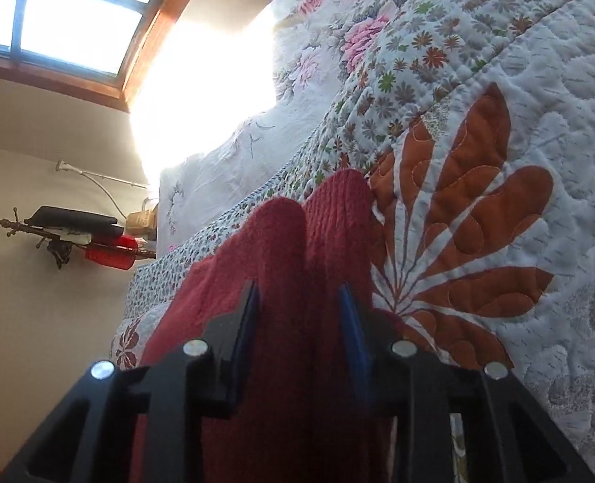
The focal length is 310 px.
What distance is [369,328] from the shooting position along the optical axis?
0.09 meters

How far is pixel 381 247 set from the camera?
15.4cm

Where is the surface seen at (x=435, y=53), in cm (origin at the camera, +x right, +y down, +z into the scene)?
(7.3, -9.7, 12.9)

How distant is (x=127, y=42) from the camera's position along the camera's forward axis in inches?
57.42

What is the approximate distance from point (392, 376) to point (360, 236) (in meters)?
0.09

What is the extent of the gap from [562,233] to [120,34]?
2.19 metres

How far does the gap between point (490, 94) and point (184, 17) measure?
5.620 ft

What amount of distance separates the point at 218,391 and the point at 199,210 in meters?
0.89

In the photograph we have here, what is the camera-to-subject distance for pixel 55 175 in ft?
6.76

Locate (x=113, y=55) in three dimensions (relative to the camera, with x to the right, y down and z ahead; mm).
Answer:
(-1245, -1210, 1529)

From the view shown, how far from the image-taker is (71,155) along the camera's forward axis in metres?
2.09

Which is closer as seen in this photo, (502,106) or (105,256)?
(502,106)

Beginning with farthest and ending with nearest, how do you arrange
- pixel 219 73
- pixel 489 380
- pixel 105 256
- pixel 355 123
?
pixel 105 256
pixel 219 73
pixel 355 123
pixel 489 380

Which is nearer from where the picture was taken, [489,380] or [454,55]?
[489,380]

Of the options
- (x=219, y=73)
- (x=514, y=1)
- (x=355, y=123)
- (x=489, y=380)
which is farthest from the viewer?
(x=219, y=73)

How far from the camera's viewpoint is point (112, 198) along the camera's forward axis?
2.40 m

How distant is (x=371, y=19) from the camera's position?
1.324 ft

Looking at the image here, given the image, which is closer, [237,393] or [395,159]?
[237,393]

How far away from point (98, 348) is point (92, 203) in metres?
1.22

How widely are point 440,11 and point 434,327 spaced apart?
0.563 feet

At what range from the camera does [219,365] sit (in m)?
0.08

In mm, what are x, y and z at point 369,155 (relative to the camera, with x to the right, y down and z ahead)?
(44, -51, 179)

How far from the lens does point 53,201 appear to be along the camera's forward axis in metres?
2.01
